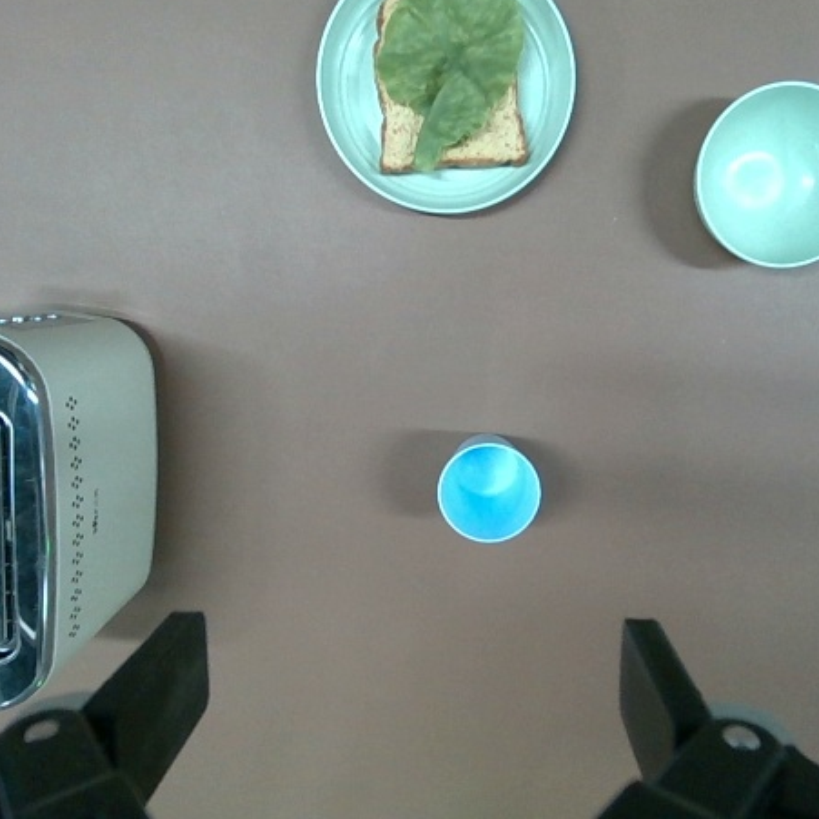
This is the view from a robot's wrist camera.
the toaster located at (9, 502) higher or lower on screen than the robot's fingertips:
higher
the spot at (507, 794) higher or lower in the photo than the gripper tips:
lower
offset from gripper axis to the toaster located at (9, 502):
left 268 mm / down 30 mm
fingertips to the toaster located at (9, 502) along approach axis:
264 mm
